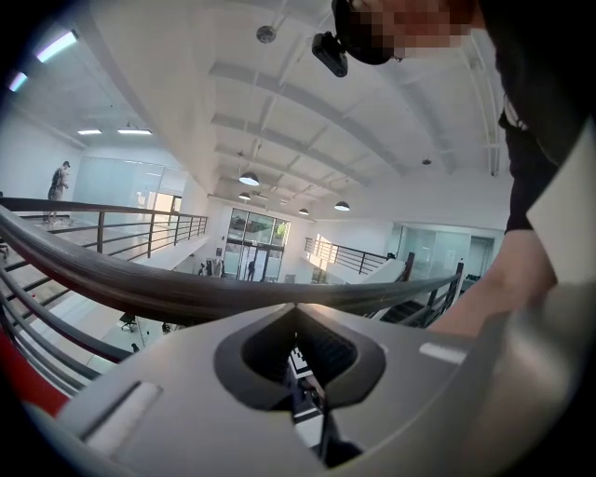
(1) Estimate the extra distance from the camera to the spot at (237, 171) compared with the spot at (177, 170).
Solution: 214 centimetres
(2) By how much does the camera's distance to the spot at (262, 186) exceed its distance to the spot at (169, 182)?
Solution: 307 centimetres
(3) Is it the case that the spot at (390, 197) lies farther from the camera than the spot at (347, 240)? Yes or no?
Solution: no
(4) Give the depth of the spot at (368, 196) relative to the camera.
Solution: 465 centimetres
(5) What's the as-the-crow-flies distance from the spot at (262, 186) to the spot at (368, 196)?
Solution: 475 centimetres
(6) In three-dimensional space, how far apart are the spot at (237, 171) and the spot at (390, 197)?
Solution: 607 centimetres
